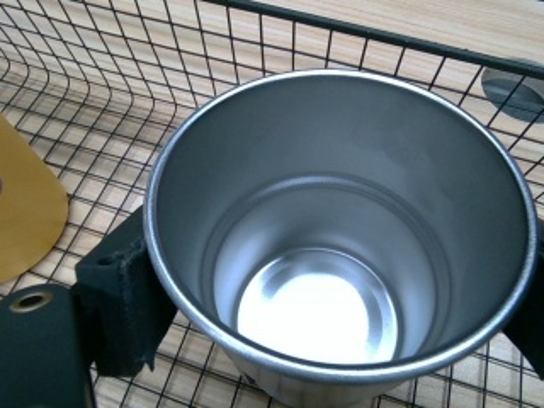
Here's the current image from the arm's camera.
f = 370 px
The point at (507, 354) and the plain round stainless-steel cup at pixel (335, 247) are 9.0 cm apart.
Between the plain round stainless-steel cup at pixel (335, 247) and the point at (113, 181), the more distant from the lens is the point at (113, 181).
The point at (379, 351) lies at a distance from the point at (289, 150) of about 6.3 cm.
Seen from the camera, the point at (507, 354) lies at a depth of 14.1 cm.
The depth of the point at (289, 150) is 9.8 cm.
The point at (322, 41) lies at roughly 22.4 cm from the camera.
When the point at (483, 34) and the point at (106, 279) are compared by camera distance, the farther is the point at (483, 34).
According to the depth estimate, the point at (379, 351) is 10.4 cm from the camera.
